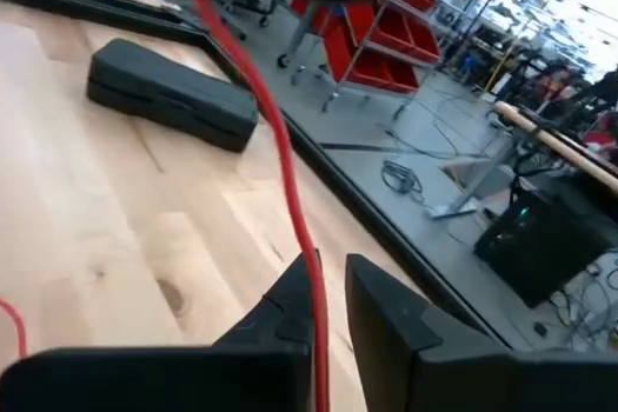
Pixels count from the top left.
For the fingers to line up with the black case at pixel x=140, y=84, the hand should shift 15.4cm left.
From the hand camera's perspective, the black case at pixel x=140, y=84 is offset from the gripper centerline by 3.5cm up.
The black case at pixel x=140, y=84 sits 34.2cm from the camera.
